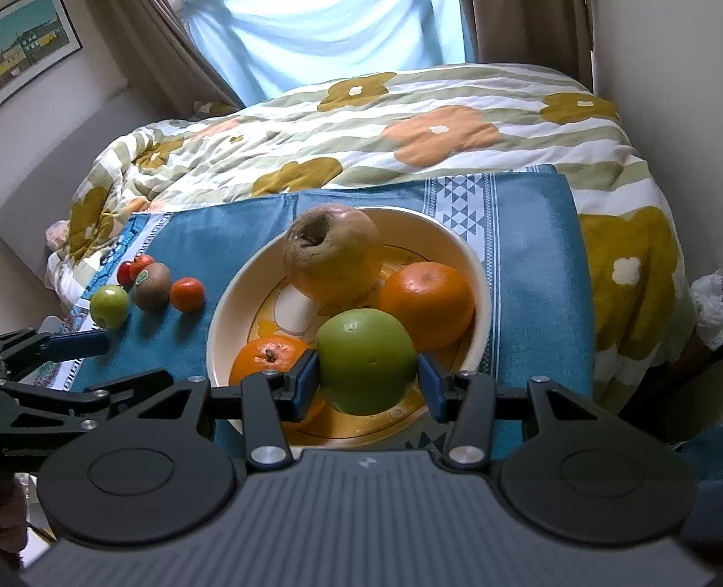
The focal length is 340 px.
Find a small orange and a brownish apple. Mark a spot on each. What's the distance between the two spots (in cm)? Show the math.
Small orange: at (428, 296), depth ≈ 19.0 cm
Brownish apple: at (332, 245), depth ≈ 21.7 cm
Offset across the image ≈ 6.5 cm
Depth offset = 21.7 − 19.0 = 2.7 cm
Straight-line distance = √(offset across the image² + depth offset²) = √(6.5² + 2.7²) = 7.0 cm
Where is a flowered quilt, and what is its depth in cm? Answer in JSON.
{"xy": [390, 127], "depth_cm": 82.0}
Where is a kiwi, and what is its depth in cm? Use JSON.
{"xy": [152, 290], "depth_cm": 31.1}
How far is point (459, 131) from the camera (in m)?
0.73
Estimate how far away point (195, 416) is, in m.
0.07
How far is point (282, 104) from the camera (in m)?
1.18
